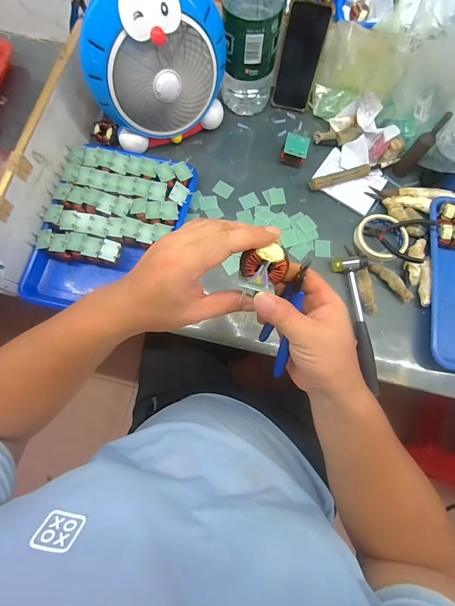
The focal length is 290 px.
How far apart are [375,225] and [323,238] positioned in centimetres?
10.7

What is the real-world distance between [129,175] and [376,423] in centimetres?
56.0

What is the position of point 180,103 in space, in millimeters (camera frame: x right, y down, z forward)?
(-86, -369, 539)

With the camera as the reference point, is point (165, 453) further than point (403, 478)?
Yes

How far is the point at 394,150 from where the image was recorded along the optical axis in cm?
56.8

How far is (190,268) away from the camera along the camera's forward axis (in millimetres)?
233

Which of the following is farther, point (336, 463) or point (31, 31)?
point (31, 31)

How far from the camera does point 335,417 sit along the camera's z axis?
287 mm

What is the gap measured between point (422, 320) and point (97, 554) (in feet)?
1.864

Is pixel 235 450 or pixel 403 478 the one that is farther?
pixel 235 450

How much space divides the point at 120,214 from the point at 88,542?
1.543ft

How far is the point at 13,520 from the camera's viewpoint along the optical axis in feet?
0.729

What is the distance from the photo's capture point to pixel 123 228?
51.1 centimetres

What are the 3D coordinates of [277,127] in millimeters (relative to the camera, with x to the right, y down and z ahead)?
(109, -383, 634)

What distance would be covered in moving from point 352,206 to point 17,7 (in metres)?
0.813

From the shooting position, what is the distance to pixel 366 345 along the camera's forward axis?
0.504m

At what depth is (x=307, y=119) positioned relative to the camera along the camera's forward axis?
2.140ft

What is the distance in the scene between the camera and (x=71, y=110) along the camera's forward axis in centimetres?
54.4

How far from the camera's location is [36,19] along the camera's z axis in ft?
2.053

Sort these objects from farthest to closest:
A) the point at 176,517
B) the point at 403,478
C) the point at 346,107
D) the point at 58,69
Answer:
the point at 346,107 → the point at 58,69 → the point at 403,478 → the point at 176,517

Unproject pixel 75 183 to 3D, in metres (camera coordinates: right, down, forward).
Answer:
(-0.283, -0.222, 0.542)

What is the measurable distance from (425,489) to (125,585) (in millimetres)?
296

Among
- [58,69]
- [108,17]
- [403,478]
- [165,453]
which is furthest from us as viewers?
[58,69]
